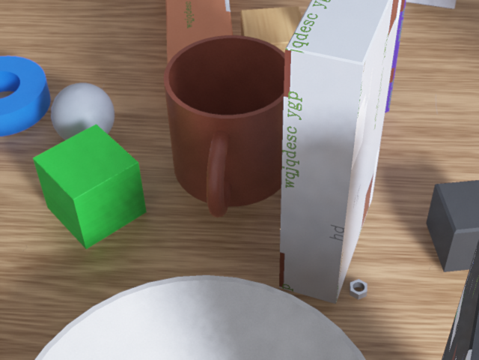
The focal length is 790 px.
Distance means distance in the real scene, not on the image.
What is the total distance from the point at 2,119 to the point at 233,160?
179mm

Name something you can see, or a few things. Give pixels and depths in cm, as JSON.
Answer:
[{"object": "nut", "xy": [360, 285], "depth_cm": 46.2}, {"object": "box", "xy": [331, 137], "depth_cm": 36.5}]

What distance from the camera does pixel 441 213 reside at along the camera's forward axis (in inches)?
18.19

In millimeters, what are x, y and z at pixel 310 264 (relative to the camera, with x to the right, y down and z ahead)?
(40, 47, 437)

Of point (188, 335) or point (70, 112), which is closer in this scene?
point (188, 335)

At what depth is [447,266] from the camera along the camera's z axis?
46.4 cm

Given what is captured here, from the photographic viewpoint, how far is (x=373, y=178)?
491 mm

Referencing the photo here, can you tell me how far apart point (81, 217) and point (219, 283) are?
10.8 centimetres

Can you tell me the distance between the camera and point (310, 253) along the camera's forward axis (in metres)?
0.430

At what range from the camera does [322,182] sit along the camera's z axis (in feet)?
1.274

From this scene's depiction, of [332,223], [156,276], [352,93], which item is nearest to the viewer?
[352,93]

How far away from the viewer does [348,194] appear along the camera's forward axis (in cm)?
38.8

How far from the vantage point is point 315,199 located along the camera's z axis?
1.308 ft

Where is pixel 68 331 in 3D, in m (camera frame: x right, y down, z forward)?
(-0.083, 0.074, 0.386)

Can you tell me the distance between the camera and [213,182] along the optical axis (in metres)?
0.446

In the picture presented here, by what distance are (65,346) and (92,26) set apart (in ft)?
1.105

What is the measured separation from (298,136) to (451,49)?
0.294 m

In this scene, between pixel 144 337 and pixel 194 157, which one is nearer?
pixel 144 337
